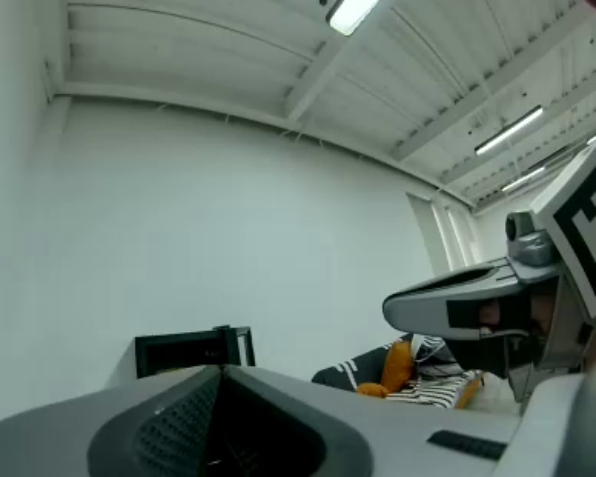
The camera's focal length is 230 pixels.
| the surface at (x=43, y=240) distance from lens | 0.8 meters |
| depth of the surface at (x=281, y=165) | 2.2 meters |
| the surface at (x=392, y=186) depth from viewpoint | 3.3 meters |
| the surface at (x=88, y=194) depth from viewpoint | 1.0 meters |
